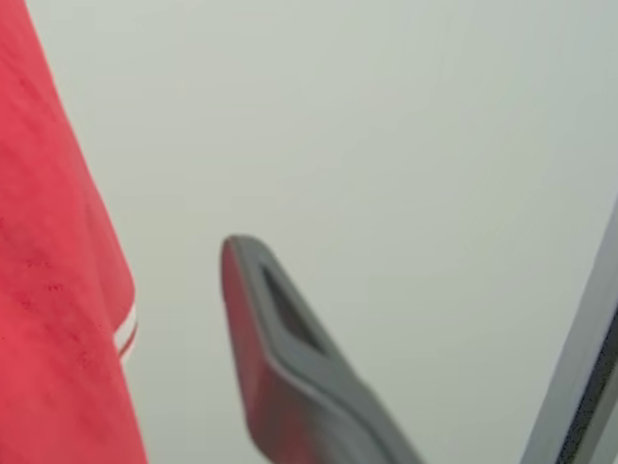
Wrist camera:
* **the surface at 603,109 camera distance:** 65.0 cm
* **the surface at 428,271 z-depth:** 68.7 cm
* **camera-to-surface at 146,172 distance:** 66.3 cm
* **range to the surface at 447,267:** 68.7 cm
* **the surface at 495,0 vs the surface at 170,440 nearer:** the surface at 495,0
